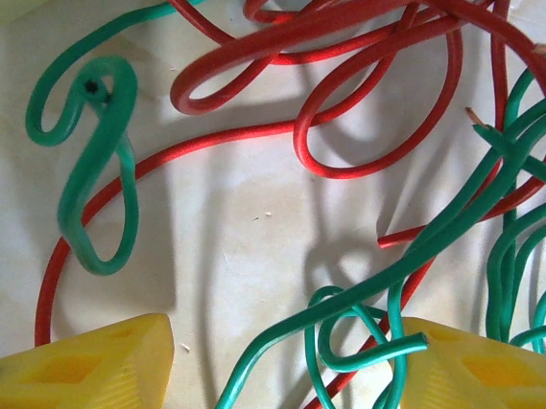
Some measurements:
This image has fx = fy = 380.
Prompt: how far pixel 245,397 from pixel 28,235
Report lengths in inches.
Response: Approximately 3 inches.

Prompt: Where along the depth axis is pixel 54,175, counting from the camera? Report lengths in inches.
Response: It's roughly 4 inches from the lens.

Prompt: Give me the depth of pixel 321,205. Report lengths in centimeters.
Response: About 11 centimeters.

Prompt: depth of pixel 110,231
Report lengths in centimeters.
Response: Estimated at 10 centimeters.

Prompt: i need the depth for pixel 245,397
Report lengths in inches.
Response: Depth: 4 inches.

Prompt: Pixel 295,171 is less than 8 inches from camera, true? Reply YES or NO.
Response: YES

